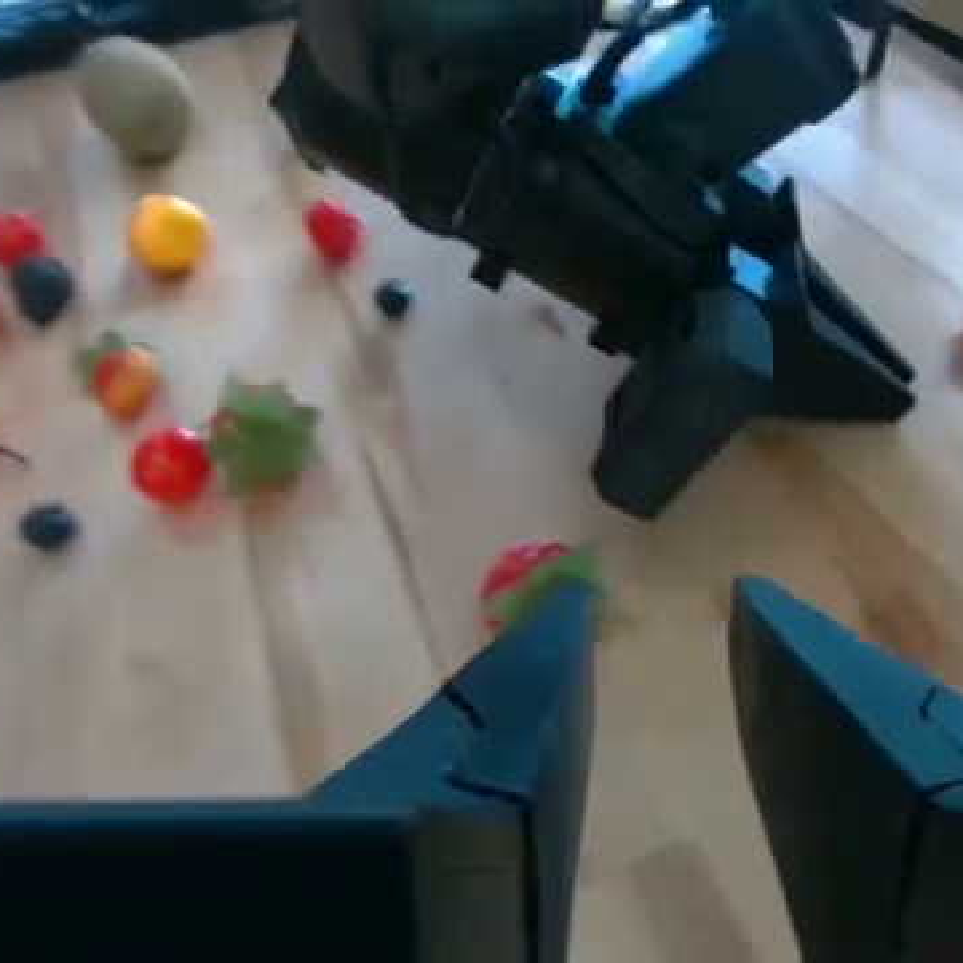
Question: Please tell me the depth of the small red fruit at (169,458) as seen from the camera. (Unit: millimeters)
Answer: 276mm

Question: Grasp planning: width of the small red fruit at (169,458)? (Unit: millimeters)
Answer: 23mm

Question: Please tell me the depth of the small red berry at (330,223) as seen from the camera. (Unit: millimeters)
Answer: 364mm

